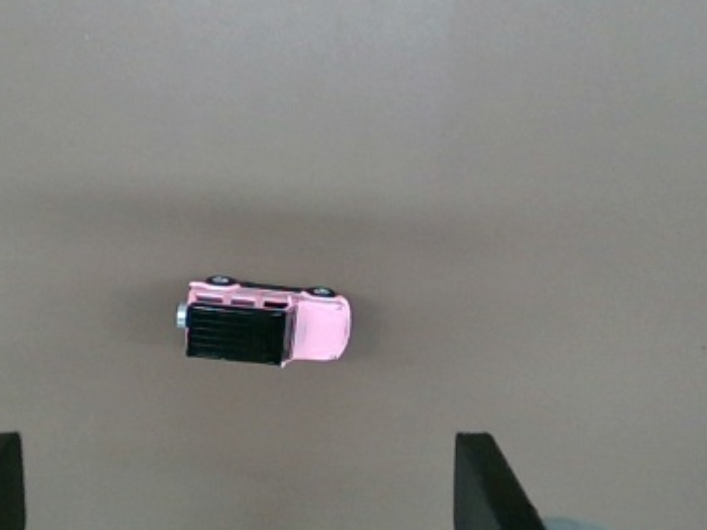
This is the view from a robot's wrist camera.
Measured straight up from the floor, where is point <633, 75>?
0.0 cm
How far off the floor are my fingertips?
41.1 cm
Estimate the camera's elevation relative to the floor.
56.4 cm
